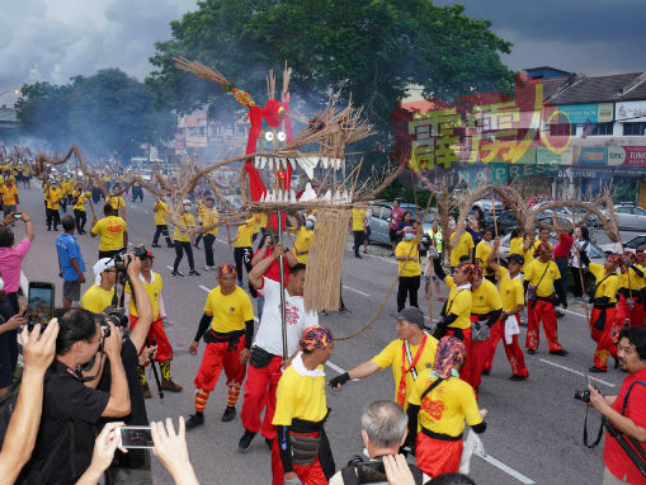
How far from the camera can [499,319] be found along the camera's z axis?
7994 mm

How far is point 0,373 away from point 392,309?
7977mm

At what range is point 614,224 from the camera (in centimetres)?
1061

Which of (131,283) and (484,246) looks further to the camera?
(484,246)

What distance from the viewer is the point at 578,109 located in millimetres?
37744

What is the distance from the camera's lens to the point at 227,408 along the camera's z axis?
6.83 meters

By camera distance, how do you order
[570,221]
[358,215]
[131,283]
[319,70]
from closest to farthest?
[131,283] → [358,215] → [570,221] → [319,70]

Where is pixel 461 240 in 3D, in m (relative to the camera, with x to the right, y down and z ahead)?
(2.92, -0.04, 12.56)

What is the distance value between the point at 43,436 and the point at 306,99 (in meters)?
27.5

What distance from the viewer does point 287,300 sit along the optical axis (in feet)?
19.5

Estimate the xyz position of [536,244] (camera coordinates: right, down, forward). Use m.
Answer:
(4.23, 0.04, 11.75)

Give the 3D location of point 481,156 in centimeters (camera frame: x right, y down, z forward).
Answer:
(946, -511, 3542)

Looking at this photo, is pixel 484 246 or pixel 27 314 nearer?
pixel 27 314

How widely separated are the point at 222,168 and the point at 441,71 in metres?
24.1

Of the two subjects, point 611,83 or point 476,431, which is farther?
point 611,83

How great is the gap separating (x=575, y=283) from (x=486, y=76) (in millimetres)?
17113

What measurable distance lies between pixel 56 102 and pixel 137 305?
75107mm

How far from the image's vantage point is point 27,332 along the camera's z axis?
8.59ft

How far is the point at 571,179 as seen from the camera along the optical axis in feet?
118

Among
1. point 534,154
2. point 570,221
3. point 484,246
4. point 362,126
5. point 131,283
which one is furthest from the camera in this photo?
point 534,154

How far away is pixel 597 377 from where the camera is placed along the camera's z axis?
28.1 feet

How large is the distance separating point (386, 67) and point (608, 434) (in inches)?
999

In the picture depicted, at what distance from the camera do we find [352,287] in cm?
1465
